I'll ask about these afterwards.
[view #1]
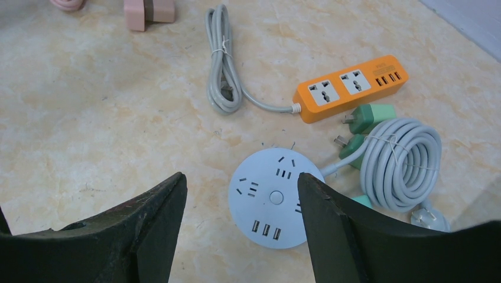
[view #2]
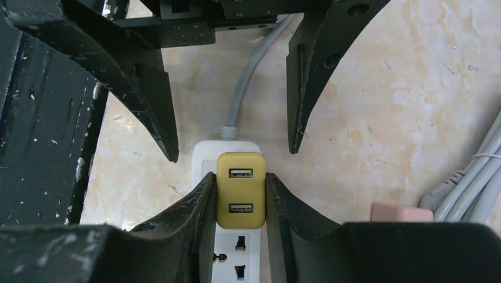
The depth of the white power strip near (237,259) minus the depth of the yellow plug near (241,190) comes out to 4.0 cm.
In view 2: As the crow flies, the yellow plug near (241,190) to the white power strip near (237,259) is 6.8 cm.
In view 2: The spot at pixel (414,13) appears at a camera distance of 23.1 cm.
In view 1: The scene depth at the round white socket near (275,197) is 27.4 cm.
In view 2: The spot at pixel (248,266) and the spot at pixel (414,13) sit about 26.0 cm from each other.
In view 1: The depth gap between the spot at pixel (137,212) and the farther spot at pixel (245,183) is 19.6 cm.
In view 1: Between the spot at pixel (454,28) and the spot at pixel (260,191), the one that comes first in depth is the spot at pixel (260,191).
